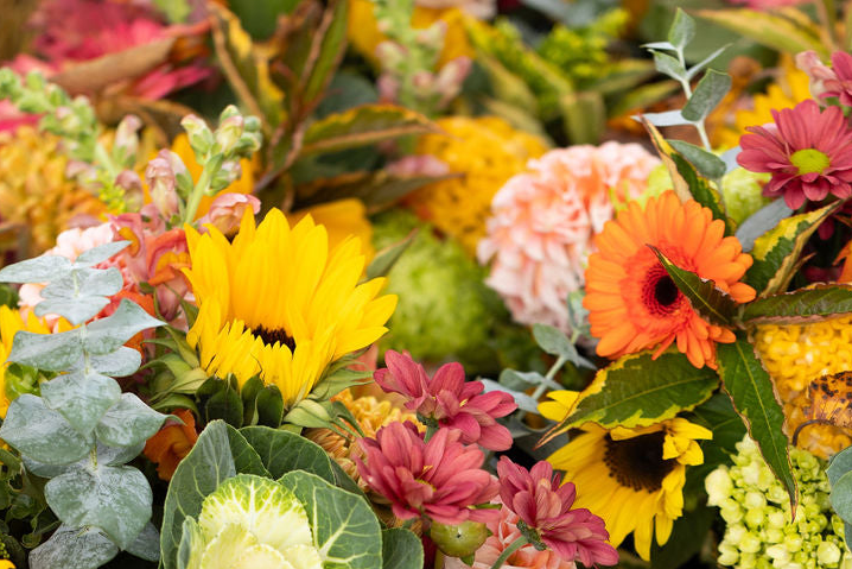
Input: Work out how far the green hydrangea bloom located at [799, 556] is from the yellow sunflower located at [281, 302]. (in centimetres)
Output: 26.4 centimeters
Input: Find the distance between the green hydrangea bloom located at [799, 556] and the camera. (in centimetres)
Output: 111.8 centimeters
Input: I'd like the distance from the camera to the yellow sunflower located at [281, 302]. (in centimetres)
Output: 107.6 centimeters
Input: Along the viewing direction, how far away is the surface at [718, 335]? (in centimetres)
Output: 109.8 centimeters
